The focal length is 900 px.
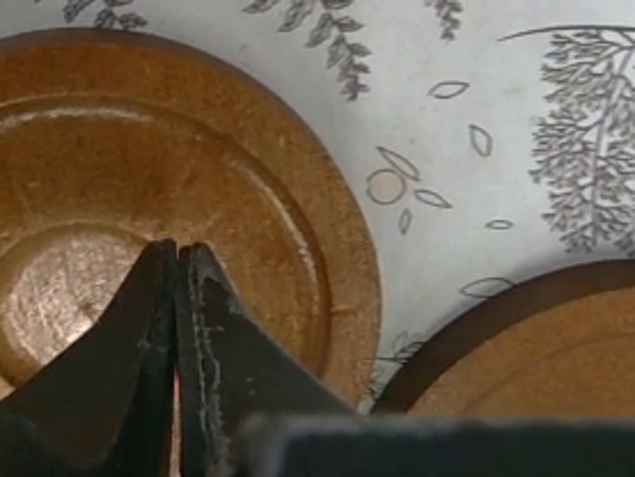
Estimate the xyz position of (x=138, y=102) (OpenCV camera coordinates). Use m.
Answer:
(-0.030, -0.023, 0.148)

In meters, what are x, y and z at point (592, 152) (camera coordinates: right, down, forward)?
(0.051, -0.017, 0.178)

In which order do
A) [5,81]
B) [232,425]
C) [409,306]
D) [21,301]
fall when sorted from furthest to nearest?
[409,306] → [21,301] → [5,81] → [232,425]

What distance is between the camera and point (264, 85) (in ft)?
0.508

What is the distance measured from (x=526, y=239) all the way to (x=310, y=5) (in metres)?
0.064

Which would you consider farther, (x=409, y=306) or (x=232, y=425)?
(x=409, y=306)

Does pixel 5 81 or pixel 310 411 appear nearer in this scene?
pixel 310 411

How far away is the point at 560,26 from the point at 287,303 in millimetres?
70

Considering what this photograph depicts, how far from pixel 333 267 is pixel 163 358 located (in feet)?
0.248

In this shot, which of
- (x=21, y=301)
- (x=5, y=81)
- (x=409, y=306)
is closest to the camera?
(x=5, y=81)

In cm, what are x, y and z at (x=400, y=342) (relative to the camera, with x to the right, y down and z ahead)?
(1.6, 2.1, 18.9)

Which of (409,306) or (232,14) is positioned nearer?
(232,14)

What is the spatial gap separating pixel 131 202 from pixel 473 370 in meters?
0.073

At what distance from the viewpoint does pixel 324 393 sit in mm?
85

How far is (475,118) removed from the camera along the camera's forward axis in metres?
0.170

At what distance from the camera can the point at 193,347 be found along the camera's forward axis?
0.101 meters

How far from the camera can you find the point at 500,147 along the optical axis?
0.174 metres

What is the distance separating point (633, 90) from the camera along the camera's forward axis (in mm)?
174

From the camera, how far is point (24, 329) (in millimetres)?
166

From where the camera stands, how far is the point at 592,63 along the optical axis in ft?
0.557

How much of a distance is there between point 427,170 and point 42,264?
74 millimetres

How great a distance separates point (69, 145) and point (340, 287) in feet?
0.184

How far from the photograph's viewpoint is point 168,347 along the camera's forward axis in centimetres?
10.3
